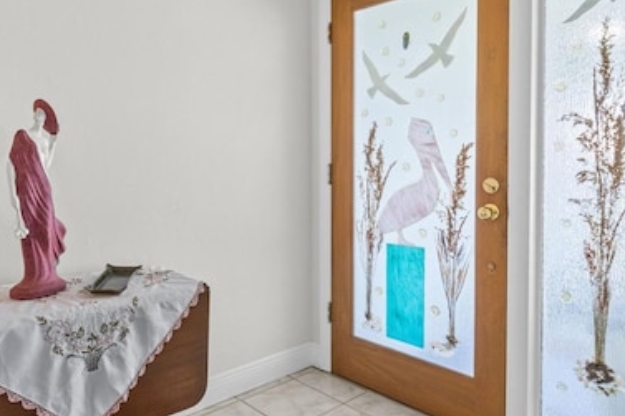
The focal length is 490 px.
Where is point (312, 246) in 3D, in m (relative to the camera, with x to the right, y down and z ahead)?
(-0.01, 0.21, 2.84)

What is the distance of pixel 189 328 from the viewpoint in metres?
1.67

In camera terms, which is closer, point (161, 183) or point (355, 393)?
point (161, 183)

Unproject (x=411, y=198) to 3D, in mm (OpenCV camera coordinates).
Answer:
(459, -52, 2400)

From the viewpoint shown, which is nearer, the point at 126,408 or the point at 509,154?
the point at 126,408

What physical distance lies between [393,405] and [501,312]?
28.9 inches

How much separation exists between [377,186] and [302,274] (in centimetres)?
68

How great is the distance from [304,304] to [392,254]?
642 millimetres

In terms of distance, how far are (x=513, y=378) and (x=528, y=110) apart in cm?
106

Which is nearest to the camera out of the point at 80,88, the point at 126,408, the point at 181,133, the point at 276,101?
the point at 126,408

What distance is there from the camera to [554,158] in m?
1.97

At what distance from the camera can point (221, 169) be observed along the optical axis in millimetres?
2364

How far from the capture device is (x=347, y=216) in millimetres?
2658

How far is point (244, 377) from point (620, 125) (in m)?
1.95

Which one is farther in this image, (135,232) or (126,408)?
(135,232)

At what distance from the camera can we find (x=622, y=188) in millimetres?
1832

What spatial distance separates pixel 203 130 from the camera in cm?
227

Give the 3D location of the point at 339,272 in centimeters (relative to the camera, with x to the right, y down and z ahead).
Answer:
(13, 35, 272)

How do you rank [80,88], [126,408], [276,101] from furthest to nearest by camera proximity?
[276,101] → [80,88] → [126,408]

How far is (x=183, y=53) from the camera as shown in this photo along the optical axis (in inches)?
85.1

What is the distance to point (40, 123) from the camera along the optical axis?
1.60 meters

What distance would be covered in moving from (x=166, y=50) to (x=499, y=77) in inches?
55.3

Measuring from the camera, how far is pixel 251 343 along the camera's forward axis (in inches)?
101
